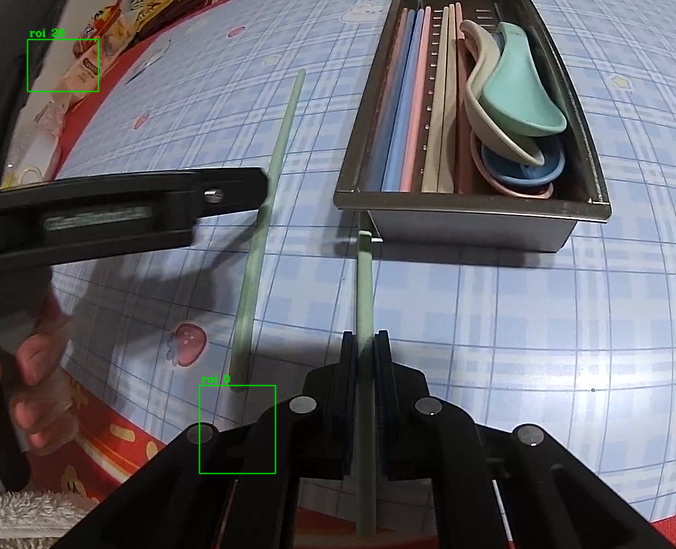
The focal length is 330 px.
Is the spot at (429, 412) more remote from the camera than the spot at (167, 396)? no
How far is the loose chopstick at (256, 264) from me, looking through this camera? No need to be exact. 166 mm
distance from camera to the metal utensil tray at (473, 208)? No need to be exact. 97 mm
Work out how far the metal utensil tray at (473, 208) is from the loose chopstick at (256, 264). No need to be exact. 110 mm
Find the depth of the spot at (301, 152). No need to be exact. 188 mm
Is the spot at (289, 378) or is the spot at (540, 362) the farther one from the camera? the spot at (289, 378)
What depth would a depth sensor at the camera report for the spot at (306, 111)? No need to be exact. 203 mm
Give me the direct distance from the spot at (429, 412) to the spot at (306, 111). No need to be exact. 198 mm
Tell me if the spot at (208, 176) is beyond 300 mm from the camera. no
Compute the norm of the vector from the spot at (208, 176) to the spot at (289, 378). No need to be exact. 89 mm
